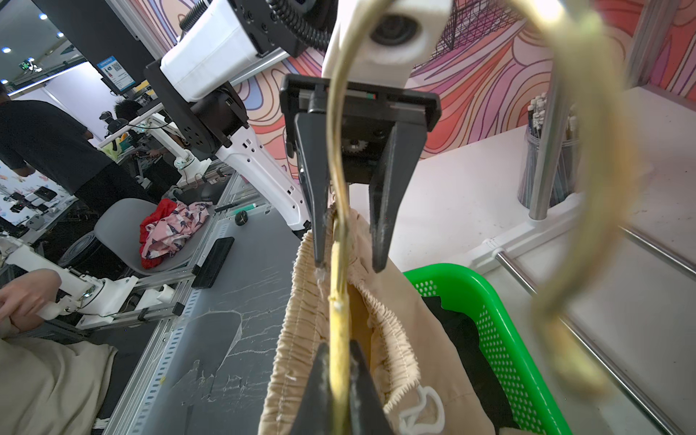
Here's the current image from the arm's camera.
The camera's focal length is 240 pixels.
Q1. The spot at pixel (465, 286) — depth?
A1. approx. 35.2 cm

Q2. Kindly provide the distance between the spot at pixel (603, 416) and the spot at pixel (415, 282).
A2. approx. 24.2 cm

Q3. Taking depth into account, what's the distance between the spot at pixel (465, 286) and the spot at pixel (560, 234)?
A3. approx. 22.7 cm

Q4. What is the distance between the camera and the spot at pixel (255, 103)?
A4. approx. 66.7 cm

